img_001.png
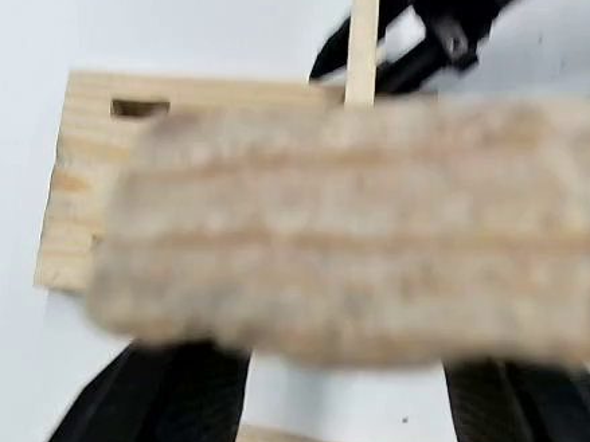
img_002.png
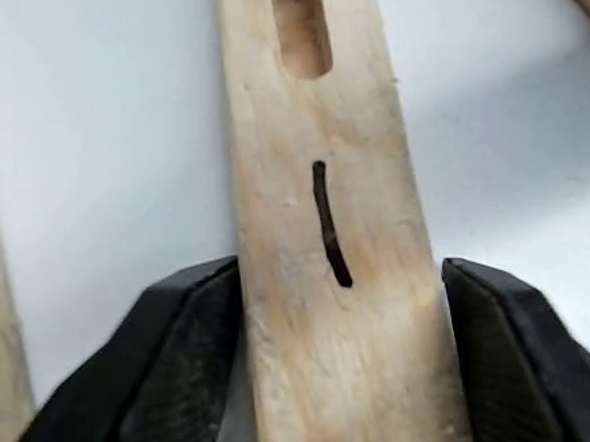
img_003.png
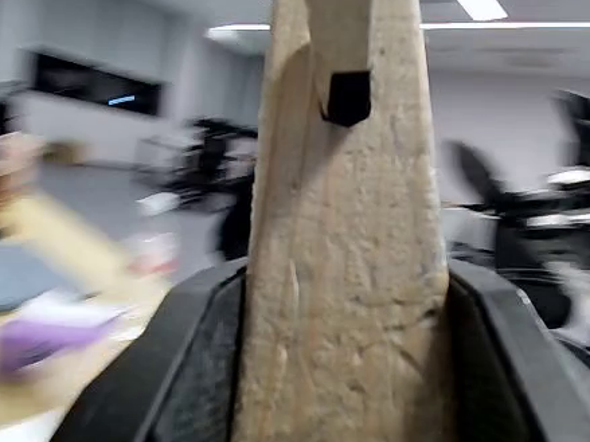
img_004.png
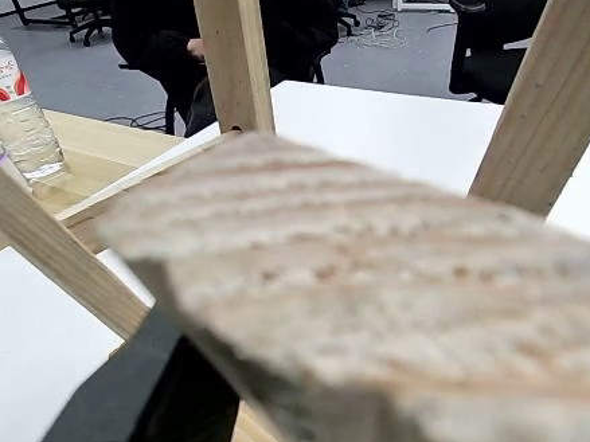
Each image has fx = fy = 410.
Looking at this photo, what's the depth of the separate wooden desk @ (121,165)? 589 millimeters
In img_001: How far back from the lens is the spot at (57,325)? 280 millimeters
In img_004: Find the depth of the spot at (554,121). 80 millimeters
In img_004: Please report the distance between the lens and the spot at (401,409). 49 millimeters
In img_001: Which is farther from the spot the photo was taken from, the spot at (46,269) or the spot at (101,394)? The spot at (46,269)
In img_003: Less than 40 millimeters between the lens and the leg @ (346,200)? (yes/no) No
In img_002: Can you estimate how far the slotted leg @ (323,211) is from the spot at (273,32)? 46 millimeters
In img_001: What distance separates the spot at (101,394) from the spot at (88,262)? 225 millimeters
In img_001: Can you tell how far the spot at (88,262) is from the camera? 265 millimeters
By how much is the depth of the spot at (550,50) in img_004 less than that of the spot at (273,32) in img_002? 23 millimeters
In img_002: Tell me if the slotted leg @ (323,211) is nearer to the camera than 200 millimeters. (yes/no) Yes
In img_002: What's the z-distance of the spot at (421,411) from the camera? 74 millimeters
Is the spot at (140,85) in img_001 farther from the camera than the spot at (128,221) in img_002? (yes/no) Yes
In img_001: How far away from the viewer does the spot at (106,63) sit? 302 millimeters
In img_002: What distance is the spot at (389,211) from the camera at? 86 millimeters
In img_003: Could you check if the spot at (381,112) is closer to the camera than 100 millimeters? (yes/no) Yes
